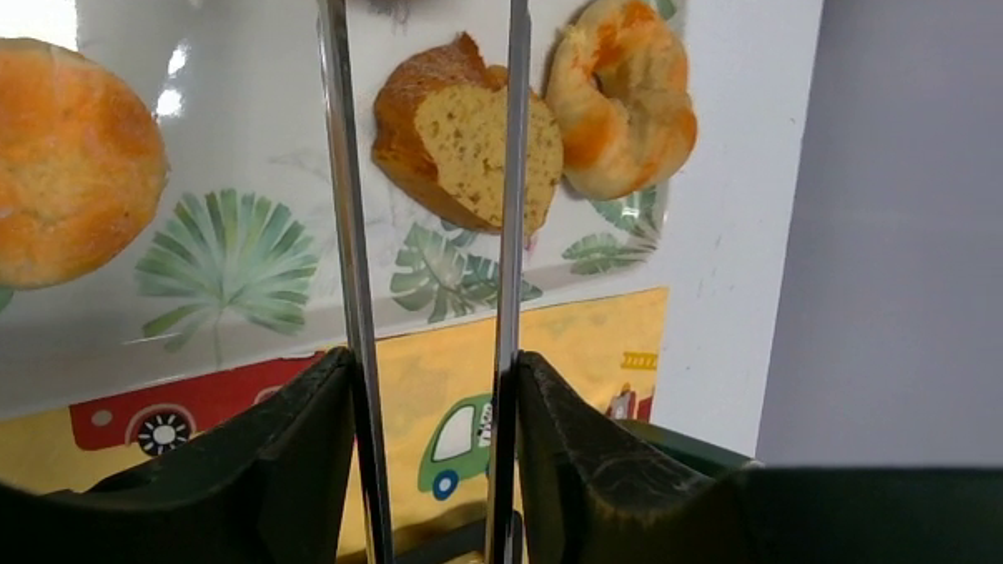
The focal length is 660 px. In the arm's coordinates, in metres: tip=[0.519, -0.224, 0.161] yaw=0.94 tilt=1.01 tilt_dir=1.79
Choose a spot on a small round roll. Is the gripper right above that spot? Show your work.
Small round roll: at (39, 160)
Going straight down, the gripper lands at: (187, 290)
Offset right in the image ≈ -0.051 m
Offset up in the image ≈ 0.047 m
Image right, in the arm's axes = (cos(yaw), sin(yaw)) = (cos(0.94), sin(0.94)) = (0.590, 0.808)
Image up, in the arm's axes = (-sin(yaw), cos(yaw)) = (-0.808, 0.590)
Move = offset right × image right + offset up × image up = -0.051 × (0.590, 0.808) + 0.047 × (-0.808, 0.590) = (-0.068, -0.013) m
New position = tip + move = (0.519, -0.224) + (-0.068, -0.013) = (0.451, -0.237) m
Length of the move = √((-0.068)² + (-0.013)²) = 0.069 m
Lined up (within 0.02 m)? 0.069 ≥ 0.02, so no
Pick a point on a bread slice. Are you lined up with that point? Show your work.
Bread slice: at (463, 135)
Going straight down, the gripper lands at: (187, 290)
Offset right in the image ≈ 0.113 m
Offset up in the image ≈ 0.057 m
Image right, in the arm's axes = (cos(yaw), sin(yaw)) = (cos(0.94), sin(0.94)) = (0.590, 0.808)
Image up, in the arm's axes = (-sin(yaw), cos(yaw)) = (-0.808, 0.590)
Move = offset right × image right + offset up × image up = 0.113 × (0.590, 0.808) + 0.057 × (-0.808, 0.590) = (0.021, 0.125) m
New position = tip + move = (0.519, -0.224) + (0.021, 0.125) = (0.540, -0.099) m
Length of the move = √(0.021² + 0.125²) = 0.127 m
Lined up (within 0.02 m)? 0.127 ≥ 0.02, so no
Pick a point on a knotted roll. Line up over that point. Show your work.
Knotted roll: at (621, 94)
Going straight down, the gripper lands at: (187, 290)
Offset right in the image ≈ 0.235 m
Offset up in the image ≈ 0.083 m
Image right, in the arm's axes = (cos(yaw), sin(yaw)) = (cos(0.94), sin(0.94)) = (0.590, 0.808)
Image up, in the arm's axes = (-sin(yaw), cos(yaw)) = (-0.808, 0.590)
Move = offset right × image right + offset up × image up = 0.235 × (0.590, 0.808) + 0.083 × (-0.808, 0.590) = (0.072, 0.239) m
New position = tip + move = (0.519, -0.224) + (0.072, 0.239) = (0.591, 0.015) m
Length of the move = √(0.072² + 0.239²) = 0.250 m
Lined up already (within 0.02 m)? 0.250 ≥ 0.02, so no
